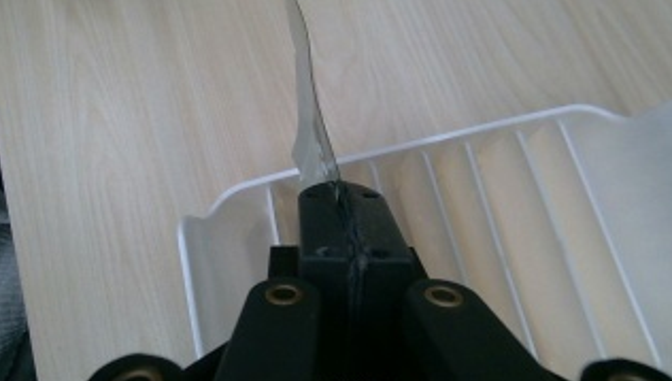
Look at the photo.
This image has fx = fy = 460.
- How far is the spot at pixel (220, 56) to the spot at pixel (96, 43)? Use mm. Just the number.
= 91
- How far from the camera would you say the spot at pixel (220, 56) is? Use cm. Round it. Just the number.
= 32
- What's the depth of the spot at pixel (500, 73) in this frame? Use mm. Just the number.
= 320
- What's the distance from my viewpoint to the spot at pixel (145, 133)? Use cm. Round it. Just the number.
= 30
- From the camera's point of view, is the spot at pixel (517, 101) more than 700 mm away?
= no
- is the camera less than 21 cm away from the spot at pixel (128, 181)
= no
